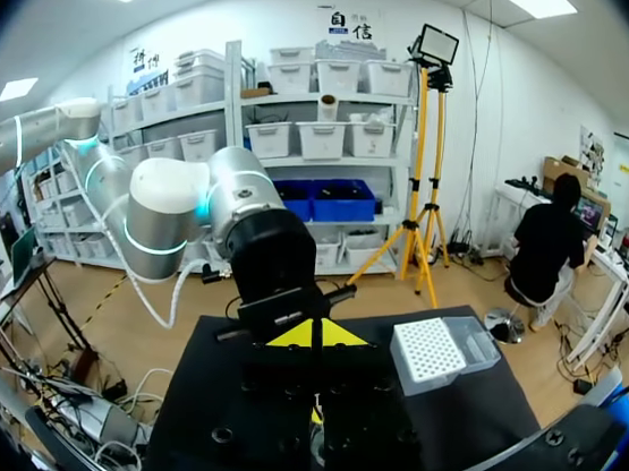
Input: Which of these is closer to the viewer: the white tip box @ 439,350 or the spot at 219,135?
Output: the white tip box @ 439,350
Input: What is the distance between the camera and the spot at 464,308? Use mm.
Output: 511 millimeters
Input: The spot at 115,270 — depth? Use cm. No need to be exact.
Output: 195 centimeters
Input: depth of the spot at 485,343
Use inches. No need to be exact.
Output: 14 inches
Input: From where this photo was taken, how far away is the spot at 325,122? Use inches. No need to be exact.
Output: 49 inches
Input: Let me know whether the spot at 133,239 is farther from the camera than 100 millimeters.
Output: yes
